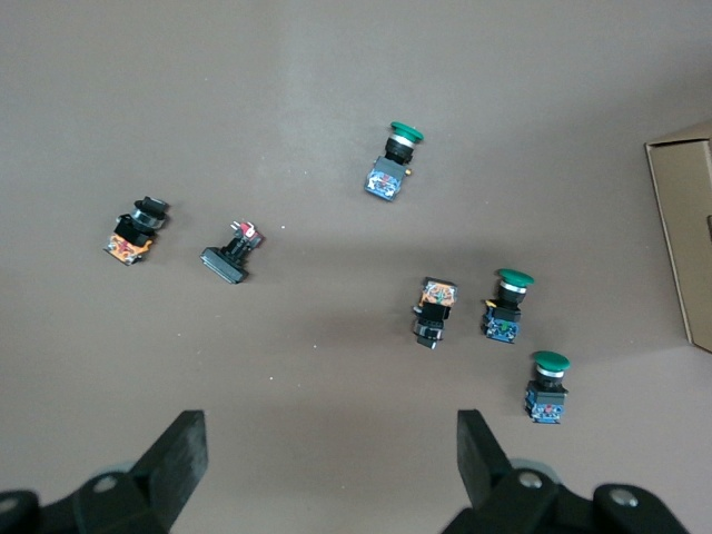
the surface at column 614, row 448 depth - 531 mm.
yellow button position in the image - Not in this picture.
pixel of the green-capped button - column 547, row 389
